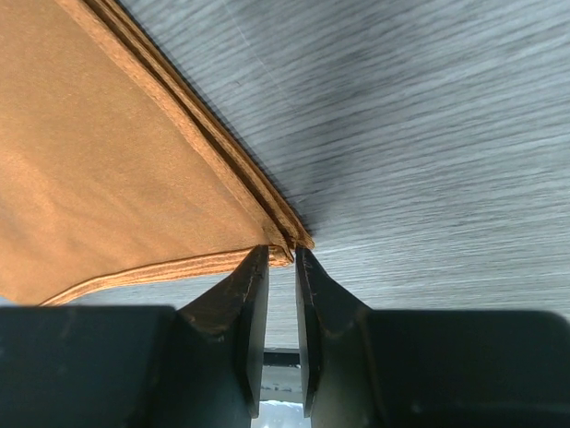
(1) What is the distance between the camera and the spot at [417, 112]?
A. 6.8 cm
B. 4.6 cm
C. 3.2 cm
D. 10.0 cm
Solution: D
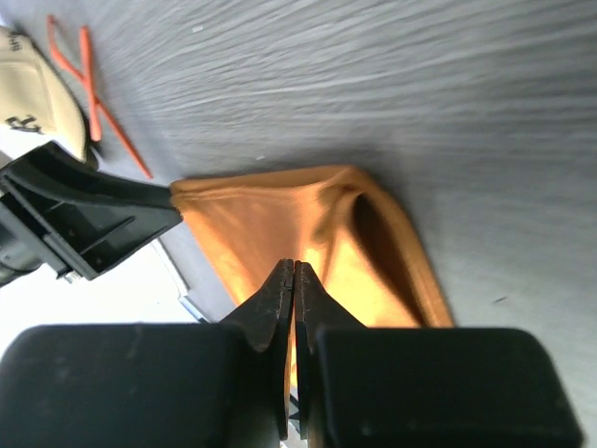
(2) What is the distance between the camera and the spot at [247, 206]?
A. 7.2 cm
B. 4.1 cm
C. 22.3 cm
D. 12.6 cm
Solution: C
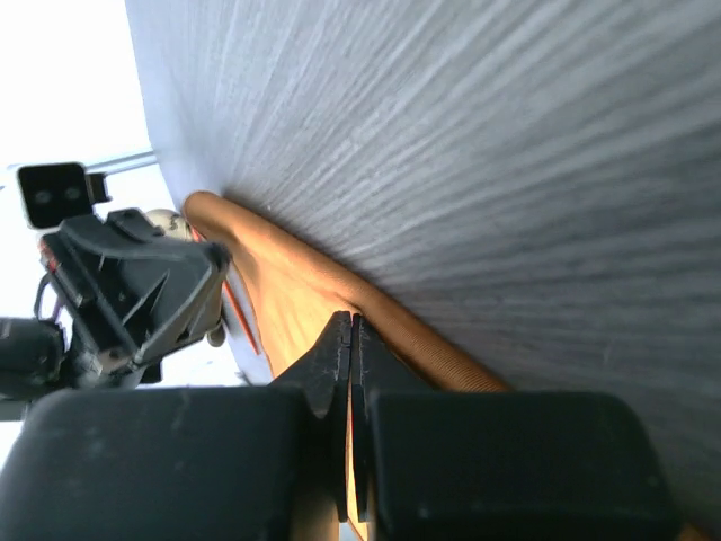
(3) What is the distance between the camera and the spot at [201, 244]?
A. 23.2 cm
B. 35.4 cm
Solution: A
